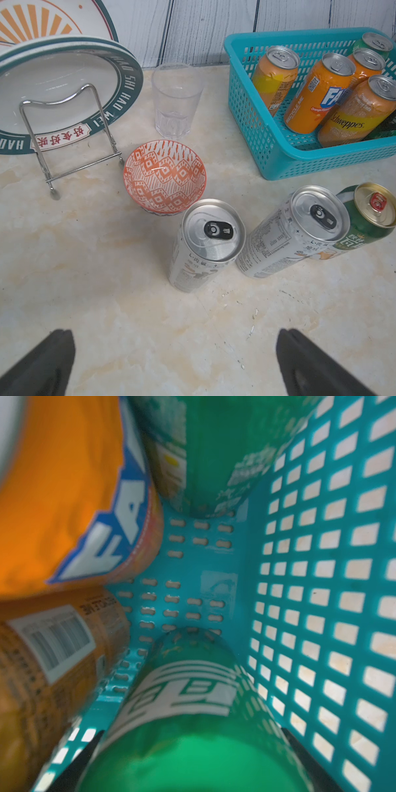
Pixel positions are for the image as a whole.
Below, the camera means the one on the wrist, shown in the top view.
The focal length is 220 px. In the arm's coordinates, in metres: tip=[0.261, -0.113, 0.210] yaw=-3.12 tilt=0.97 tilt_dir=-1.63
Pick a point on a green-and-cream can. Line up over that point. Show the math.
Green-and-cream can: at (365, 222)
Spot straight below the gripper: (151, 337)
Offset right in the picture ≈ 0.221 m
Offset up in the picture ≈ 0.101 m
Picture right, in the arm's axes = (cos(yaw), sin(yaw)) = (cos(-3.12), sin(-3.12)) = (-1.000, -0.022)
Picture up, in the arm's axes = (-sin(yaw), cos(yaw)) = (0.022, -1.000)
Move = offset right * picture right + offset up * picture up = 0.221 * (-1.000, -0.022) + 0.101 * (0.022, -1.000) = (-0.219, -0.106) m
Target = tip + move = (0.261, -0.113) + (-0.219, -0.106) = (0.042, -0.219) m
Distance to move = sqrt((-0.219)^2 + (-0.106)^2) = 0.243 m
Lined up already (within 0.02 m)? 0.243 >= 0.02, so no
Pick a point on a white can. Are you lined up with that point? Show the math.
White can: at (208, 240)
Spot straight below the gripper: (151, 337)
Offset right in the picture ≈ 0.038 m
Offset up in the picture ≈ 0.064 m
Picture right, in the arm's axes = (cos(yaw), sin(yaw)) = (cos(-3.12), sin(-3.12)) = (-1.000, -0.022)
Picture up, in the arm's axes = (-sin(yaw), cos(yaw)) = (0.022, -1.000)
Move = offset right * picture right + offset up * picture up = 0.038 * (-1.000, -0.022) + 0.064 * (0.022, -1.000) = (-0.037, -0.065) m
Target = tip + move = (0.261, -0.113) + (-0.037, -0.065) = (0.224, -0.178) m
Distance to move = sqrt((-0.037)^2 + (-0.065)^2) = 0.075 m
Lined up (within 0.02 m)? 0.075 >= 0.02, so no
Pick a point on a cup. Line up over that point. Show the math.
Cup: at (176, 100)
Spot straight below the gripper: (151, 337)
Offset right in the picture ≈ 0.023 m
Offset up in the picture ≈ 0.287 m
Picture right, in the arm's axes = (cos(yaw), sin(yaw)) = (cos(-3.12), sin(-3.12)) = (-1.000, -0.022)
Picture up, in the arm's axes = (-sin(yaw), cos(yaw)) = (0.022, -1.000)
Move = offset right * picture right + offset up * picture up = 0.023 * (-1.000, -0.022) + 0.287 * (0.022, -1.000) = (-0.017, -0.288) m
Target = tip + move = (0.261, -0.113) + (-0.017, -0.288) = (0.244, -0.401) m
Distance to move = sqrt((-0.017)^2 + (-0.288)^2) = 0.289 m
Lined up already (within 0.02 m)? 0.289 >= 0.02, so no
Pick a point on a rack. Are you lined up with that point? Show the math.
Rack: at (55, 195)
Spot straight below the gripper: (151, 337)
Offset right in the picture ≈ -0.150 m
Offset up in the picture ≈ 0.175 m
Picture right, in the arm's axes = (cos(yaw), sin(yaw)) = (cos(-3.12), sin(-3.12)) = (-1.000, -0.022)
Picture up, in the arm's axes = (-sin(yaw), cos(yaw)) = (0.022, -1.000)
Move = offset right * picture right + offset up * picture up = -0.150 * (-1.000, -0.022) + 0.175 * (0.022, -1.000) = (0.154, -0.172) m
Target = tip + move = (0.261, -0.113) + (0.154, -0.172) = (0.415, -0.285) m
Distance to move = sqrt(0.154^2 + (-0.172)^2) = 0.231 m
Lined up (within 0.02 m)? 0.231 >= 0.02, so no
